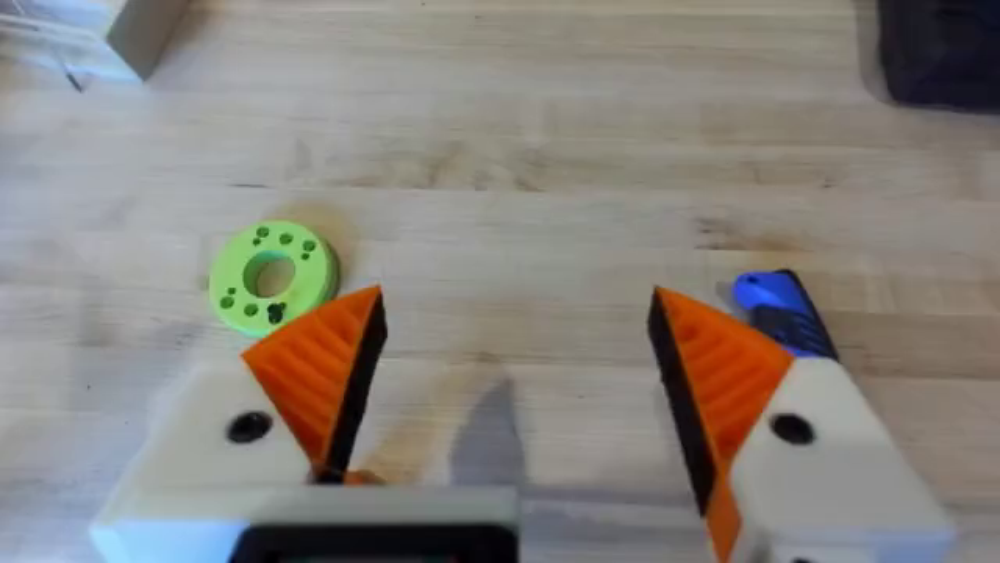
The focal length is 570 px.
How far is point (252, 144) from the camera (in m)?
0.48
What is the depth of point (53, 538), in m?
0.37
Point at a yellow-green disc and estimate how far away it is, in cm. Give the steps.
Pixel: (272, 241)
Edges: (212, 306), (325, 242)
Size in pixels = sqrt((325 - 212)^2 + (306 - 242)^2) = 130 px
Physical size: about 9.1 cm
Depth = focal length * physical size / size in pixels = 570 * 9.1 / 130 = 39.9 cm
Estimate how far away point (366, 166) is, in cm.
46.9
